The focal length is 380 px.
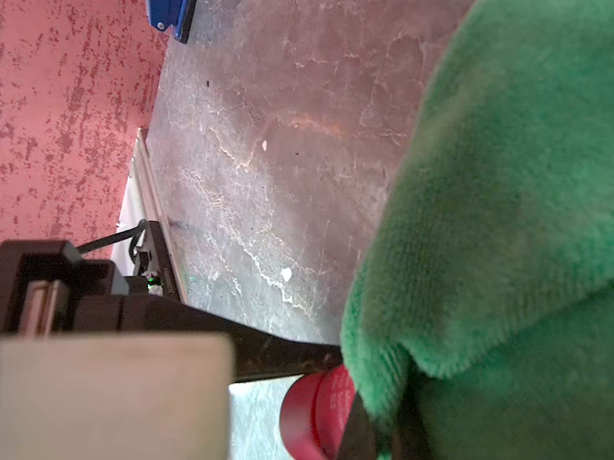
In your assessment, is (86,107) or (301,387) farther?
(86,107)

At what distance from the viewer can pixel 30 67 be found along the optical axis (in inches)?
20.74

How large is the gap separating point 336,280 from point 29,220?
0.609 m

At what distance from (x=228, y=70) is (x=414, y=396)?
28.5cm

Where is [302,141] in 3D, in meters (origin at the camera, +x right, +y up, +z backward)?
(-0.001, 0.045, -0.204)

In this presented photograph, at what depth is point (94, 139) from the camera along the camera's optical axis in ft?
1.966

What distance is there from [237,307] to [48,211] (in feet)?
1.630

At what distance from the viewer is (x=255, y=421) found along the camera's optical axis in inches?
9.00

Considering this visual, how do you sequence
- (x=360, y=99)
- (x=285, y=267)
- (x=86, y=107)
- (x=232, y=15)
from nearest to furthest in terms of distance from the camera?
(x=360, y=99) → (x=285, y=267) → (x=232, y=15) → (x=86, y=107)

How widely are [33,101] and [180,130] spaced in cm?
25.6

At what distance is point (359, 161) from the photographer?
162 mm

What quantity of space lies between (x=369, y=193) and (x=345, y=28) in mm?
80

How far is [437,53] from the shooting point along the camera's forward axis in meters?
0.125

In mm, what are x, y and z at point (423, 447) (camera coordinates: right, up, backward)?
(23, -40, -74)

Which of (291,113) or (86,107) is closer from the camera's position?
(291,113)

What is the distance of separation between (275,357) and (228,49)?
260 millimetres

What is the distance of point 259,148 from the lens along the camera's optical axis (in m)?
0.250

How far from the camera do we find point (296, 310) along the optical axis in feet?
0.653

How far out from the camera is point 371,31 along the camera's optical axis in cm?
15.9

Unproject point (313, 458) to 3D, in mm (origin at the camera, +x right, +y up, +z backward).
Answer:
(4, -69, -131)

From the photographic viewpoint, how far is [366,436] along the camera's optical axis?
0.080m

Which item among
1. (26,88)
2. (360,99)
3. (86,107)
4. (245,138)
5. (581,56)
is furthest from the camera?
(86,107)

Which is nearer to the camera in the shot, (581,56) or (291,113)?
(581,56)
